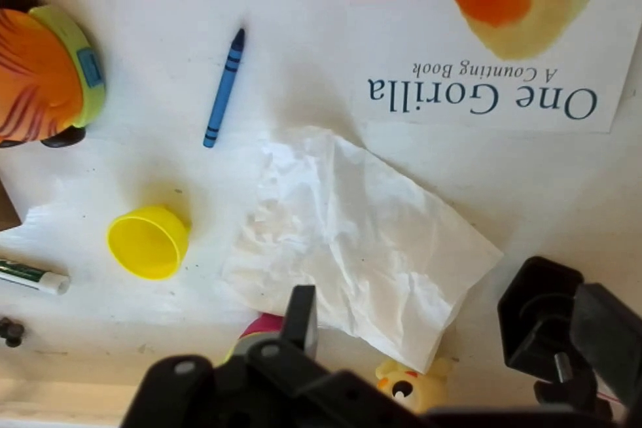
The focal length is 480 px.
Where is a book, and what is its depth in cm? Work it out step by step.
Position in the image: (504, 64)
Opposite edges: (351, 66), (628, 66)
Size in pixels = 628 − 351 = 277 px
Physical size ≈ 15.9 cm
Depth = focal length × physical size ÷ size in pixels = 480 × 15.9 ÷ 277 = 27.6 cm
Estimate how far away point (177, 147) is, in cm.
35.3
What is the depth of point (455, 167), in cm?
33.1
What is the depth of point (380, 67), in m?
0.291
